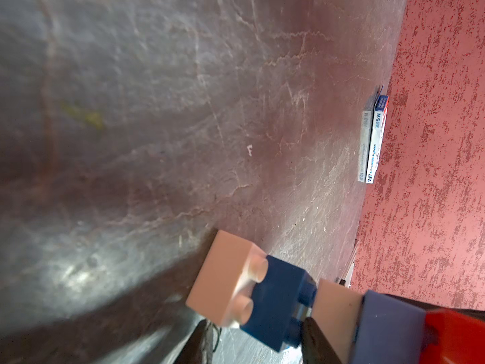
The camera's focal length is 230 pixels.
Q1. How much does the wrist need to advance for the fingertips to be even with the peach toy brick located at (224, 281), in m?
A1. Around 0.005 m.

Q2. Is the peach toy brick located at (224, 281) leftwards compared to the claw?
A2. Yes.

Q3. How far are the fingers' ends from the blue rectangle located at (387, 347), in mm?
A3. Around 49 mm.

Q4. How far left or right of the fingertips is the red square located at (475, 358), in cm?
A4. Right by 5.9 cm.

